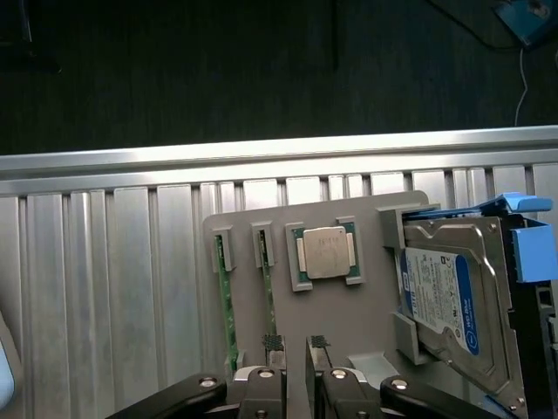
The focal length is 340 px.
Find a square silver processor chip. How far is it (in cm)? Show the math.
Location: (326, 248)
Edges: (324, 228), (329, 277)
Span in pixels = √((329 − 324)² + (277 − 228)²) = 49 px
Physical span ≈ 4.2 cm
Depth = focal length × physical span ÷ span in pixels = 340 × 4.2 ÷ 49 = 29.1 cm
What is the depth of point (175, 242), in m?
0.314
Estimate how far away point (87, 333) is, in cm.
30.8
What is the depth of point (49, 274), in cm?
30.9
